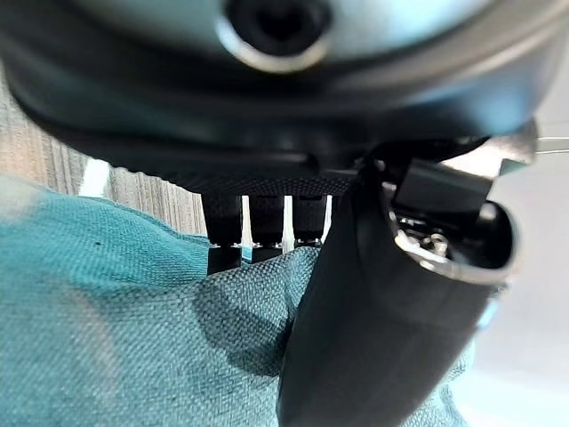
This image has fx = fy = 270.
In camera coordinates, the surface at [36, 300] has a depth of 9 cm.
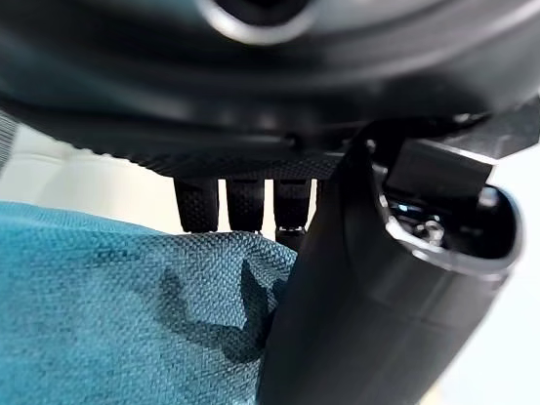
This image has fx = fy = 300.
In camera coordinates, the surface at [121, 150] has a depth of 7 cm.
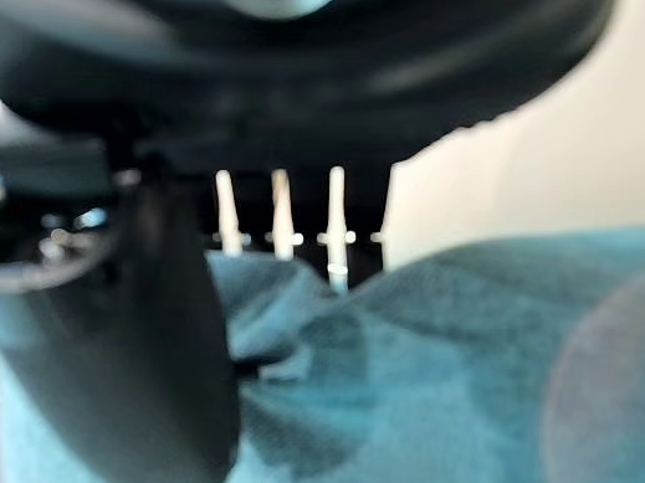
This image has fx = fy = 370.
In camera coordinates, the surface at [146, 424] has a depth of 8 cm.
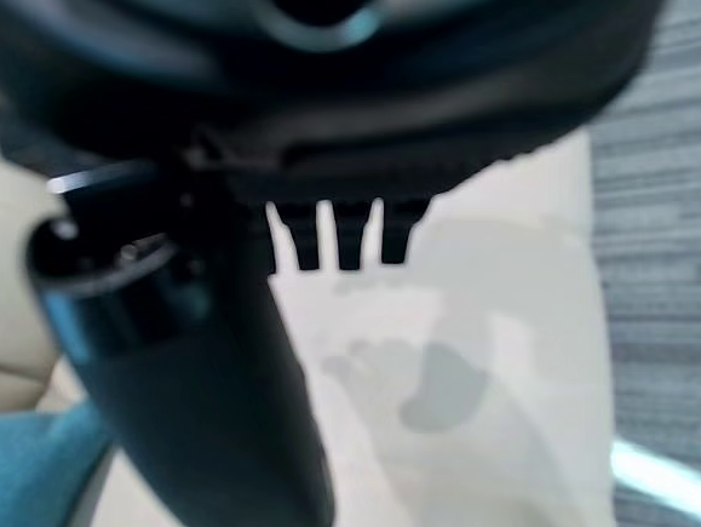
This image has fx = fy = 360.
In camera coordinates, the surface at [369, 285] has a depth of 27 cm.
